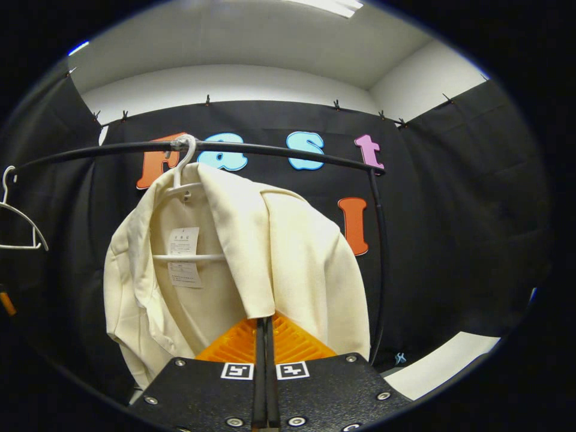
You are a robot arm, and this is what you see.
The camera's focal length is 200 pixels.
Please tell me the depth of pixel (296, 358) as seen from the camera. Answer: About 0.076 metres
Please tell me the depth of pixel (264, 341) as seen from the camera. Answer: About 0.097 metres
Please tell me the depth of pixel (182, 264) as seen from the camera. Answer: About 0.225 metres
Please tell me the depth of pixel (252, 93) as seen from the camera. Answer: About 1.595 metres
Please tell me the depth of pixel (131, 338) as seen from the camera. Answer: About 0.170 metres
Please tell me the depth of pixel (366, 347) as seen from the camera. Answer: About 0.137 metres
